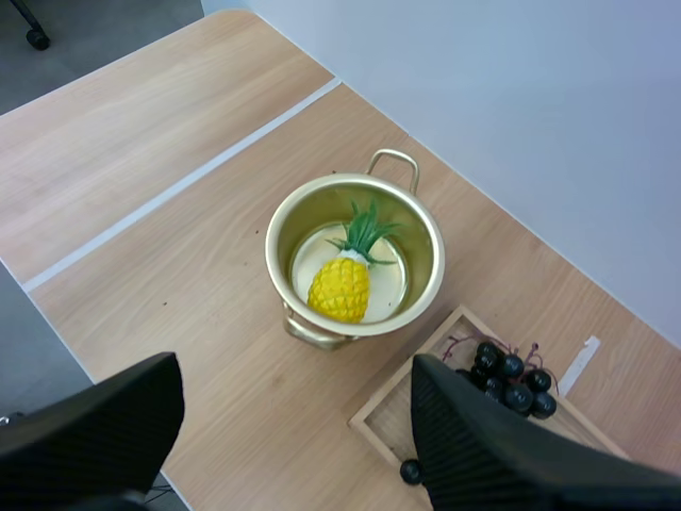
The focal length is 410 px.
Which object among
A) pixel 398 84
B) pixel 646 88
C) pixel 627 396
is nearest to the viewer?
pixel 646 88

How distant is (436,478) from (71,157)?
0.544 m

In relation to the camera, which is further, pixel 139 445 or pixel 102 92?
pixel 102 92

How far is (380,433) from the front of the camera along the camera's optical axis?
37.2cm

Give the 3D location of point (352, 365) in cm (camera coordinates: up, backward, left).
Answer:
(-10.4, -40.5, -0.7)

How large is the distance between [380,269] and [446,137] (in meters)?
0.190

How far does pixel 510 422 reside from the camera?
76 mm

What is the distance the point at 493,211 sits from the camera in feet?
1.641

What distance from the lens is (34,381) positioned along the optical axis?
105.8 centimetres

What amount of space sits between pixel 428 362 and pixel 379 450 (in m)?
0.281

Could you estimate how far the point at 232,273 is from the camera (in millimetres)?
435

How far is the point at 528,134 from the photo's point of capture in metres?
0.413

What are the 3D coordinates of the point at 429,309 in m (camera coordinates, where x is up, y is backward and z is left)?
(-0.053, -0.438, -0.089)

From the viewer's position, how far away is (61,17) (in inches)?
61.01

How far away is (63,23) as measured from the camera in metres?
1.537

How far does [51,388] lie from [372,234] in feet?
3.537

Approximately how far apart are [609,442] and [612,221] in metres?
0.208

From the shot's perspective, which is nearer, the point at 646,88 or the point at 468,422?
the point at 468,422

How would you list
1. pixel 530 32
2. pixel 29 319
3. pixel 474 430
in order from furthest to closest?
pixel 29 319, pixel 530 32, pixel 474 430

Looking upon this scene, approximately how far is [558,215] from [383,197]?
199mm

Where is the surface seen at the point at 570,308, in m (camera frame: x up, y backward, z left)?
(-0.054, -0.454, -0.250)

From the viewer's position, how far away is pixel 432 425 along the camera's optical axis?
0.309 feet
